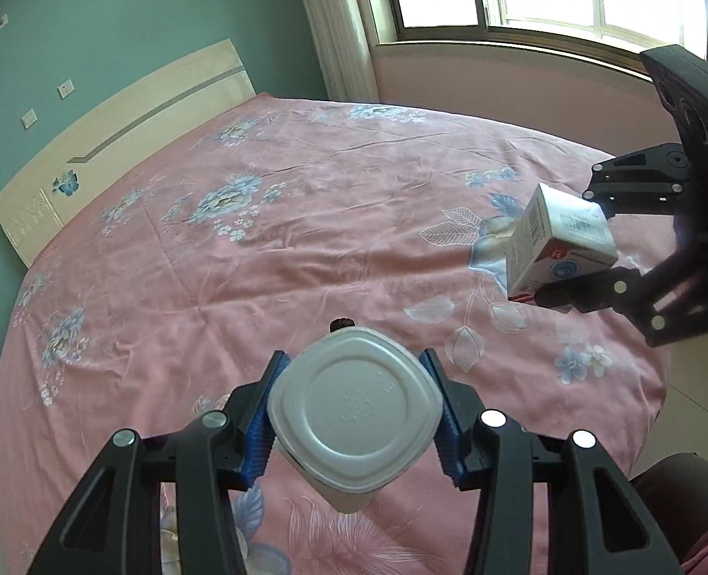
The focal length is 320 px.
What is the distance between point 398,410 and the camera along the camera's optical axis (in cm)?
8.4

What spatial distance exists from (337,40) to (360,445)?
82.91 inches

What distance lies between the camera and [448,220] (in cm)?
50.7

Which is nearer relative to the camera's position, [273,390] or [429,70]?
[273,390]

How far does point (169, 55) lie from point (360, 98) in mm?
1252

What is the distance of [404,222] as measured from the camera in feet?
1.751

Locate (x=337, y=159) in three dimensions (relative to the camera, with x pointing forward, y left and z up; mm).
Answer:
(773, 43, 329)

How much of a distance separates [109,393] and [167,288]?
0.817 feet

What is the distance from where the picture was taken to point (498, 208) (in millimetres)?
497

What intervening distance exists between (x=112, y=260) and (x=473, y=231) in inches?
37.57

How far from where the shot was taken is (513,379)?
309mm

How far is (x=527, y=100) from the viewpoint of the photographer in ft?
3.708

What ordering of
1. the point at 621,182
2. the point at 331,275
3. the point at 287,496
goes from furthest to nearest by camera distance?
the point at 331,275 > the point at 287,496 > the point at 621,182

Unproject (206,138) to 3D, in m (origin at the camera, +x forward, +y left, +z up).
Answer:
(1.339, 0.732, 0.734)

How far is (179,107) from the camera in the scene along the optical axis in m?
1.433

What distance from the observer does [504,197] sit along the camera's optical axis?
51.3 centimetres

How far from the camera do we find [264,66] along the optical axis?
1664 millimetres

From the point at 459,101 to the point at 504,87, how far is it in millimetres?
289

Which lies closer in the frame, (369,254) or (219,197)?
(369,254)

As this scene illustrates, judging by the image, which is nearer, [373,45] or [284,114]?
[284,114]

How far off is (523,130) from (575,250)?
2.534 ft

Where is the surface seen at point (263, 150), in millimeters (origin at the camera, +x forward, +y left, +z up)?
(966, 302, 453)

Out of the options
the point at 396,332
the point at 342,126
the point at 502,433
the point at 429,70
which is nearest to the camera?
the point at 502,433
